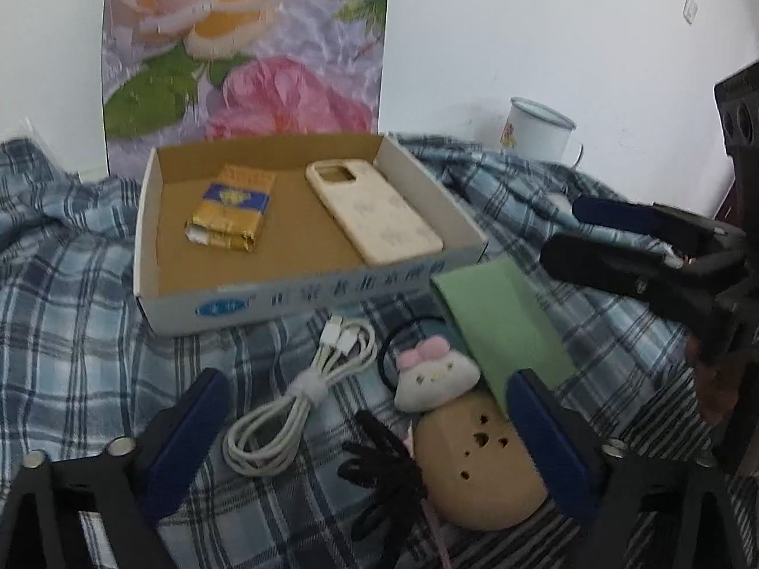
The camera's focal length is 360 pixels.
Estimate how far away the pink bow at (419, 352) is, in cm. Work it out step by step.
Actual span ≈ 3.0 cm
Edge pixels: (396, 361), (448, 343)
Span in the image = √((448 - 396)² + (361 - 343)²) = 55 px
Depth = focal length · actual span / span in the image = 360 · 3.0 / 55 = 19.6 cm
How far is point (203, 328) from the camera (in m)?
0.196
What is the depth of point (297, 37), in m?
0.295
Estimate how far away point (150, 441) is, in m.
0.066
